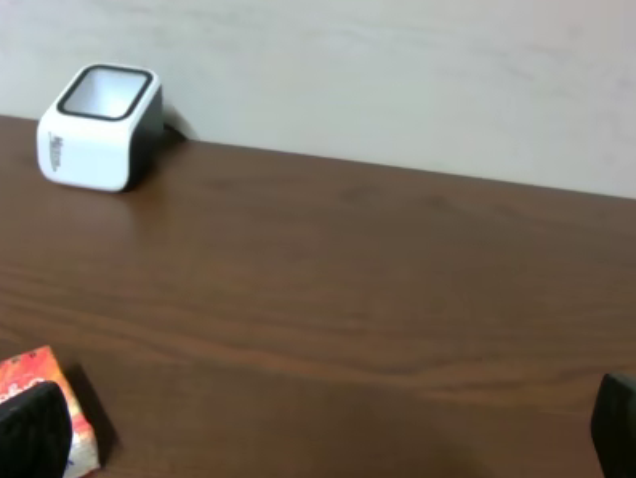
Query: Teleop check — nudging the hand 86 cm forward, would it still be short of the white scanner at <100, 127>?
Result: no
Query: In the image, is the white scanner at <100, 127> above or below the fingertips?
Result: above
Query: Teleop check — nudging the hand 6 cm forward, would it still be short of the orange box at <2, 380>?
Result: yes
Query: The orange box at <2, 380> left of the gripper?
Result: yes
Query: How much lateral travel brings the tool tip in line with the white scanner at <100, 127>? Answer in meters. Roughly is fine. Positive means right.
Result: -0.20
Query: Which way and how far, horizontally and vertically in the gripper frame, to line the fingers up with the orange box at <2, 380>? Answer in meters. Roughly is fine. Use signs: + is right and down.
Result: (-0.16, 0.10)
